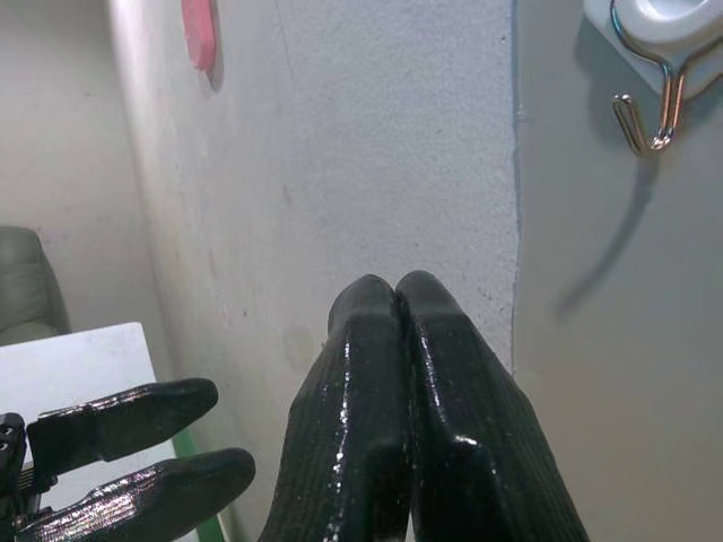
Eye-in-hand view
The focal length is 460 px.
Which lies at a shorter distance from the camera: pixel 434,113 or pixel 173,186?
pixel 434,113
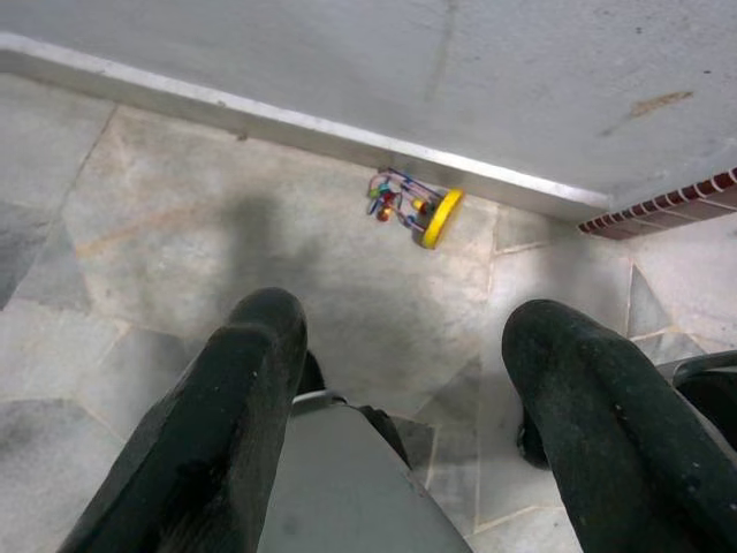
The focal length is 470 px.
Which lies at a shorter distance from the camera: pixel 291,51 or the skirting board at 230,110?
pixel 291,51
